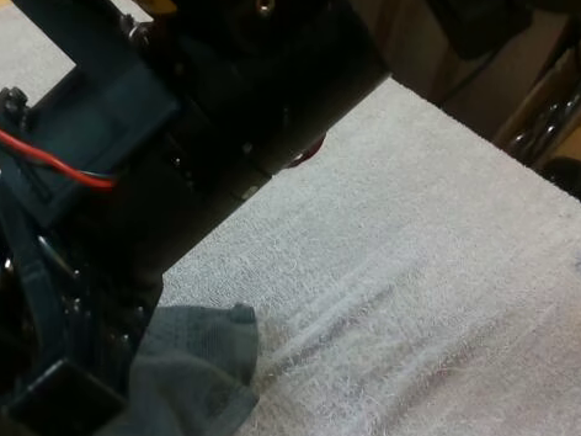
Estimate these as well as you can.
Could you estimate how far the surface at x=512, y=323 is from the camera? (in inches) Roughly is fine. The depth of the surface at x=512, y=323 is 21 inches.
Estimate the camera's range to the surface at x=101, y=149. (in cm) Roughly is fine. From where the picture was taken, the surface at x=101, y=149 is about 21 centimetres away.
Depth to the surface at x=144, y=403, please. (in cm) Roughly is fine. Seen from the camera, the surface at x=144, y=403 lies at a depth of 43 centimetres.
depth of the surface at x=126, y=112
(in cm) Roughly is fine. The estimated depth of the surface at x=126, y=112 from the camera is 21 centimetres.
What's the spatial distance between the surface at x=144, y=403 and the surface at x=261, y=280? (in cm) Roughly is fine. Going straight from the surface at x=144, y=403 to the surface at x=261, y=280 covers 12 centimetres.
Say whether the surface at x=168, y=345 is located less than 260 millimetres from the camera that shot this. No.
